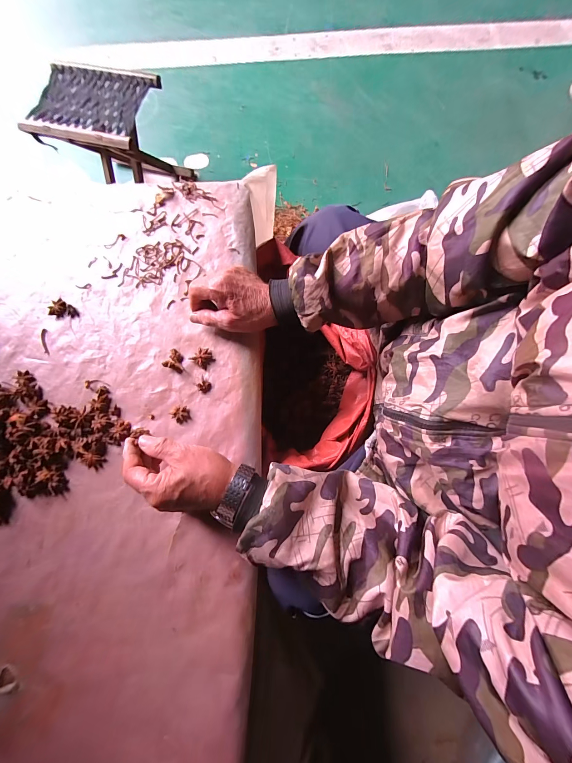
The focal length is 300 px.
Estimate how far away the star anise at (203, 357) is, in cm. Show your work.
Endpoints: (211, 350), (196, 365)
Actual span ≈ 3.0 cm
Span in pixels = √((211 - 196)² + (365 - 350)²) = 21 px
Distance = focal length · actual span / span in pixels = 300 · 3.0 / 21 = 42.9 cm
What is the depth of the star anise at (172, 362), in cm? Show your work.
Endpoints: (163, 360), (181, 373)
Actual span ≈ 3.1 cm
Span in pixels = √((181 - 163)² + (373 - 360)²) = 22 px
Distance = focal length · actual span / span in pixels = 300 · 3.1 / 22 = 42.3 cm
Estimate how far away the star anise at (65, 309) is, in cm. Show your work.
Endpoints: (52, 301), (78, 317)
Actual span ≈ 4.5 cm
Span in pixels = √((78 - 52)² + (317 - 301)²) = 31 px
Distance = focal length · actual span / span in pixels = 300 · 4.5 / 31 = 43.5 cm
